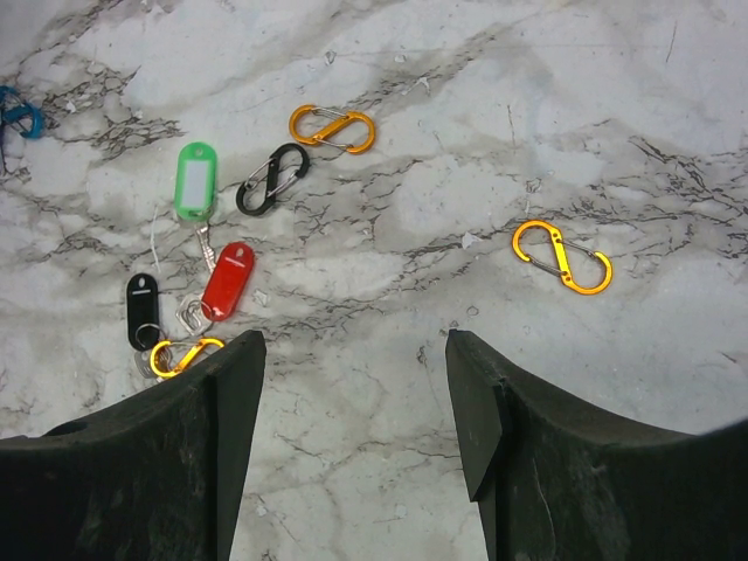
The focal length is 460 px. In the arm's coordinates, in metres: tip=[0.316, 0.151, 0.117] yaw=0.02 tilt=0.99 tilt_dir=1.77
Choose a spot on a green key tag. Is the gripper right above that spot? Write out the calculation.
Green key tag: at (196, 180)
Spot straight below the gripper: (409, 331)
Gap right in the image ≈ -0.126 m
Gap up in the image ≈ 0.091 m
Image right, in the arm's axes = (cos(yaw), sin(yaw)) = (cos(0.02), sin(0.02)) = (1.000, 0.020)
Image up, in the arm's axes = (-sin(yaw), cos(yaw)) = (-0.020, 1.000)
Move = gap right × image right + gap up × image up = -0.126 × (1.000, 0.020) + 0.091 × (-0.020, 1.000) = (-0.128, 0.088) m
Goal = tip + move = (0.316, 0.151) + (-0.128, 0.088) = (0.188, 0.239) m
Length of the move = √((-0.128)² + 0.088²) = 0.155 m
Lined up (within 0.02 m)? 0.155 ≥ 0.02, so no
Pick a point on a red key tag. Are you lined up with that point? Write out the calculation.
Red key tag: at (228, 281)
Spot straight below the gripper: (409, 331)
Gap right in the image ≈ -0.105 m
Gap up in the image ≈ 0.029 m
Image right, in the arm's axes = (cos(yaw), sin(yaw)) = (cos(0.02), sin(0.02)) = (1.000, 0.020)
Image up, in the arm's axes = (-sin(yaw), cos(yaw)) = (-0.020, 1.000)
Move = gap right × image right + gap up × image up = -0.105 × (1.000, 0.020) + 0.029 × (-0.020, 1.000) = (-0.106, 0.027) m
Goal = tip + move = (0.316, 0.151) + (-0.106, 0.027) = (0.210, 0.178) m
Length of the move = √((-0.106)² + 0.027²) = 0.109 m
Lined up (within 0.02 m)? 0.109 ≥ 0.02, so no
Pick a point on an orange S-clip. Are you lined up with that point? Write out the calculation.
Orange S-clip: at (333, 127)
Spot straight below the gripper: (409, 331)
Gap right in the image ≈ -0.040 m
Gap up in the image ≈ 0.114 m
Image right, in the arm's axes = (cos(yaw), sin(yaw)) = (cos(0.02), sin(0.02)) = (1.000, 0.020)
Image up, in the arm's axes = (-sin(yaw), cos(yaw)) = (-0.020, 1.000)
Move = gap right × image right + gap up × image up = -0.040 × (1.000, 0.020) + 0.114 × (-0.020, 1.000) = (-0.042, 0.113) m
Goal = tip + move = (0.316, 0.151) + (-0.042, 0.113) = (0.274, 0.264) m
Length of the move = √((-0.042)² + 0.113²) = 0.121 m
Lined up (within 0.02 m)? 0.121 ≥ 0.02, so no
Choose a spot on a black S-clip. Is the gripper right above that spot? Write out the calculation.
Black S-clip: at (274, 179)
Spot straight below the gripper: (409, 331)
Gap right in the image ≈ -0.076 m
Gap up in the image ≈ 0.088 m
Image right, in the arm's axes = (cos(yaw), sin(yaw)) = (cos(0.02), sin(0.02)) = (1.000, 0.020)
Image up, in the arm's axes = (-sin(yaw), cos(yaw)) = (-0.020, 1.000)
Move = gap right × image right + gap up × image up = -0.076 × (1.000, 0.020) + 0.088 × (-0.020, 1.000) = (-0.078, 0.086) m
Goal = tip + move = (0.316, 0.151) + (-0.078, 0.086) = (0.238, 0.237) m
Length of the move = √((-0.078)² + 0.086²) = 0.116 m
Lined up (within 0.02 m)? 0.116 ≥ 0.02, so no
